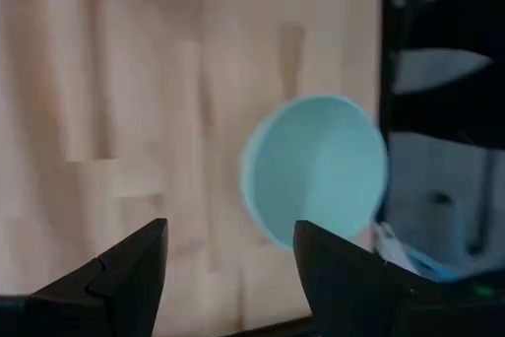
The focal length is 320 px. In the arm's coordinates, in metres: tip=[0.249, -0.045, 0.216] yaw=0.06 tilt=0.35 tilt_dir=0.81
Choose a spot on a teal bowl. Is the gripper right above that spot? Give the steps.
Teal bowl: pixel (314, 164)
Spot straight below the gripper: (160, 173)
Offset right in the picture ≈ 0.178 m
Offset up in the picture ≈ 0.007 m
Picture right, in the arm's axes = (cos(yaw), sin(yaw)) = (cos(0.06), sin(0.06)) = (0.998, 0.060)
Picture up, in the arm's axes = (-sin(yaw), cos(yaw)) = (-0.060, 0.998)
Move = offset right × picture right + offset up × picture up = 0.178 × (0.998, 0.060) + 0.007 × (-0.060, 0.998) = (0.177, 0.018) m
Goal = tip + move = (0.249, -0.045) + (0.177, 0.018) = (0.426, -0.027) m
Length of the move = √(0.177² + 0.018²) = 0.178 m
Lined up (within 0.02 m)? 0.178 ≥ 0.02, so no
